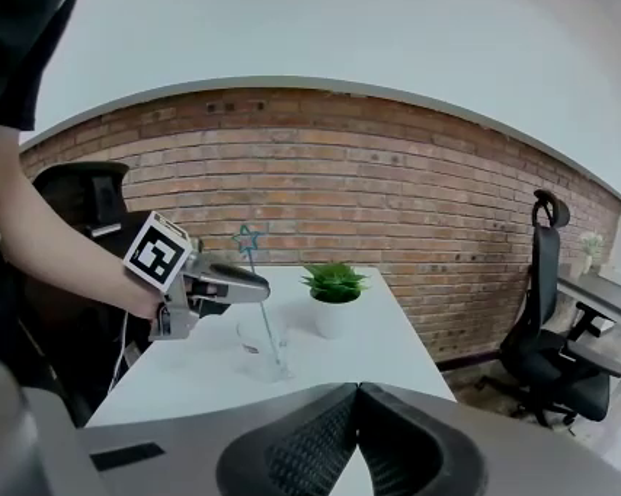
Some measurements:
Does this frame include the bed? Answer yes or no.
No
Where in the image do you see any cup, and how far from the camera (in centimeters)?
(268,349), 32 cm
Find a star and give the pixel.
(246,236)
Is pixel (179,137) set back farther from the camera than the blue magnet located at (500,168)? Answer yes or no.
I can't spot any blue magnet.
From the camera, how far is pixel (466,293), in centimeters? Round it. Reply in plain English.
I'd estimate 101 cm.
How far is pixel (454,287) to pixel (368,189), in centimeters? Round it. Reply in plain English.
Close to 70 cm.
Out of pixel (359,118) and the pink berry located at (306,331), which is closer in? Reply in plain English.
I can't find the pink berry in this picture.
